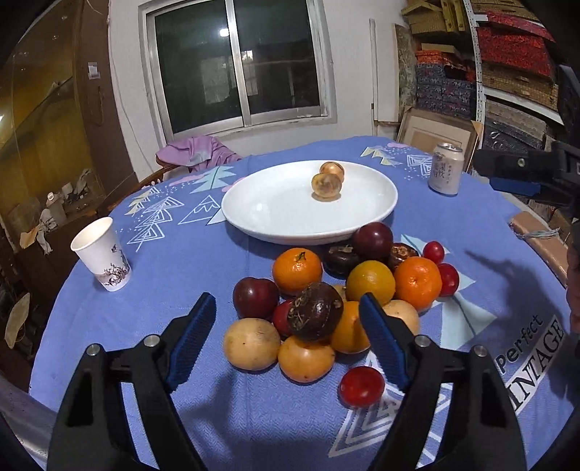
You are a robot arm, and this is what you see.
| distant one of the dark brown fruit at [315, 311], the paper cup at [101, 259] | paper cup |
| the dark brown fruit at [315, 311] grasp width (centimeters) | 3 |
| nearest to cam (the drink can at [445, 168]|the white plate at [308, 236]) | white plate |
